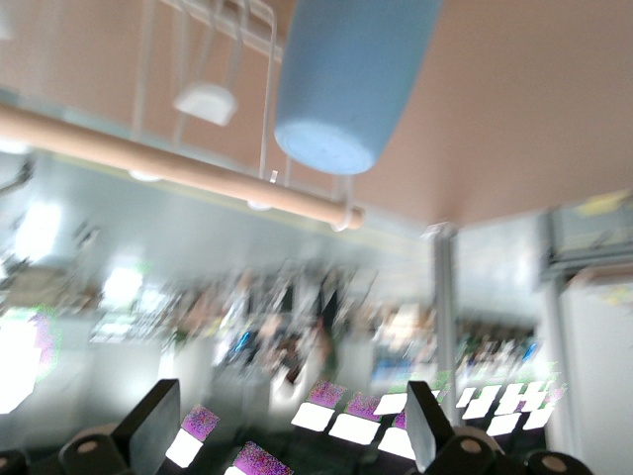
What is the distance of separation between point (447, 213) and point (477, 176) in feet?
0.588

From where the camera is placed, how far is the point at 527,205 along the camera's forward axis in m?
0.695

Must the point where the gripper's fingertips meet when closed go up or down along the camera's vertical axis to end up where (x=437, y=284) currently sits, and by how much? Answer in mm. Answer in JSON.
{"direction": "down", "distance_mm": 35}

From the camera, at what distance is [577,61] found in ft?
1.111

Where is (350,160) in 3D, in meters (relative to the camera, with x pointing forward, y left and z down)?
(0.187, -0.015, -0.039)

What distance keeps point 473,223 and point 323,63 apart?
72.0cm

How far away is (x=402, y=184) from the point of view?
0.624 m

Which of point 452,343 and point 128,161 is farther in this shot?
point 452,343

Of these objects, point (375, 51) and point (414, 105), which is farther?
point (414, 105)

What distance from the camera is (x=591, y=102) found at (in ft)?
1.291

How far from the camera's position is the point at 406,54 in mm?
168

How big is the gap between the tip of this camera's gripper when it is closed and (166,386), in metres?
0.053

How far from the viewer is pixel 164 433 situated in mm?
136

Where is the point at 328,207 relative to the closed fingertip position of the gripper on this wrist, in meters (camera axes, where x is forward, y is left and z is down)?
(0.074, -0.016, -0.084)

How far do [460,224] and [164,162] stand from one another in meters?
0.737

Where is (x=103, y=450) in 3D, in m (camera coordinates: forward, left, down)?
(0.101, 0.058, 0.056)

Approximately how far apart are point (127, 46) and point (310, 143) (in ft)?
0.846

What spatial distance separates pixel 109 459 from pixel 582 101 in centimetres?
48.2

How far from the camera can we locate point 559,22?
11.70 inches

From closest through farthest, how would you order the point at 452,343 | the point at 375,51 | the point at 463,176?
the point at 375,51 < the point at 463,176 < the point at 452,343

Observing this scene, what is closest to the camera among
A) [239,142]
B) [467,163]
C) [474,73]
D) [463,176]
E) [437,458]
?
[437,458]

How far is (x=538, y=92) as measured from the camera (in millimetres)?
382

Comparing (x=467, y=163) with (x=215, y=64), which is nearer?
(x=215, y=64)

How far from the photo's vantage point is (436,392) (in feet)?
2.660

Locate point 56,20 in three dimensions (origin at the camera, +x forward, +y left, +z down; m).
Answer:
(0.310, 0.214, -0.180)

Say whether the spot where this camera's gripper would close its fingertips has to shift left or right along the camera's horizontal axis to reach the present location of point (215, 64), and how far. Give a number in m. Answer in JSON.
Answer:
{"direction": "left", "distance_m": 0.088}

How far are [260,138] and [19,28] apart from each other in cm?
25.0
